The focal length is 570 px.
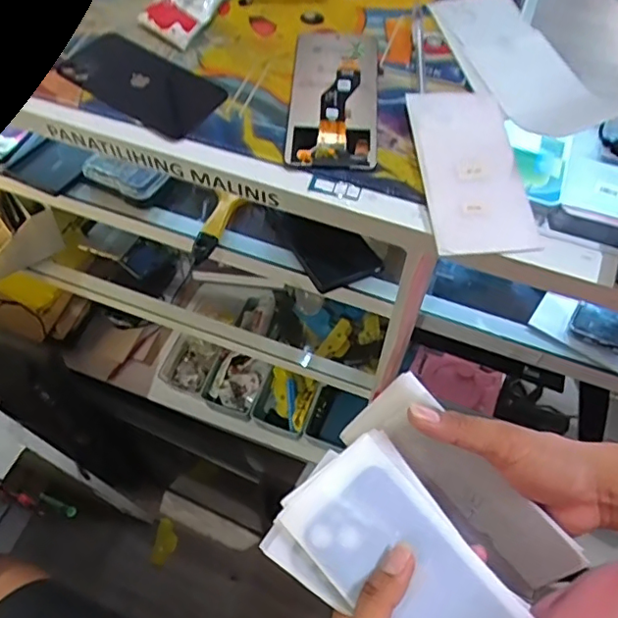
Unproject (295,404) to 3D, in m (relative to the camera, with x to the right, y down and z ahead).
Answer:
(-0.024, 0.177, 1.055)

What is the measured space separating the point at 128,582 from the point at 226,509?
9.66 inches

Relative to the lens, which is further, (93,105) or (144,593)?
(144,593)

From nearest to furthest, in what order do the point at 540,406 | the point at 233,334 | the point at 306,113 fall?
the point at 306,113 < the point at 233,334 < the point at 540,406

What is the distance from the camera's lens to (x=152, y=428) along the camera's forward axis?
0.978m

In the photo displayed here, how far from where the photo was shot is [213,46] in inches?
18.99

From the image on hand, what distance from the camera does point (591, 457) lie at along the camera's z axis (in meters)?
0.370

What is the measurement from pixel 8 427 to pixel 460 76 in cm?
62.3

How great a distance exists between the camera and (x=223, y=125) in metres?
0.445

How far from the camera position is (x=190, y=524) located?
1270mm

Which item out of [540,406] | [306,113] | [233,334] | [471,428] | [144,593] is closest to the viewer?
[471,428]

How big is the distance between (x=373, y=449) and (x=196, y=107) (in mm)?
293

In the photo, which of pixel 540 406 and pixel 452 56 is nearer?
pixel 452 56

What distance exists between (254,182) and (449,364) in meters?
0.742

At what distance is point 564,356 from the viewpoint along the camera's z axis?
0.572 metres

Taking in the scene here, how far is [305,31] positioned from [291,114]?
93 mm

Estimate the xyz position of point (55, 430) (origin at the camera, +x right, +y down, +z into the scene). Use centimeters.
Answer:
(-42.9, 20.5, 96.6)

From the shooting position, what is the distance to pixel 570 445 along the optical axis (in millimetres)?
372

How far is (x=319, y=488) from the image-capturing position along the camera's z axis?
368mm

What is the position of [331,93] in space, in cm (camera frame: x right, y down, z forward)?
(1.7, -17.0, 45.1)

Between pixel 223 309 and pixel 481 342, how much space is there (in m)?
0.614

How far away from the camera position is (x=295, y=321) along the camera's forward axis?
1079mm

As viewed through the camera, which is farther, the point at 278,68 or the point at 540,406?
the point at 540,406
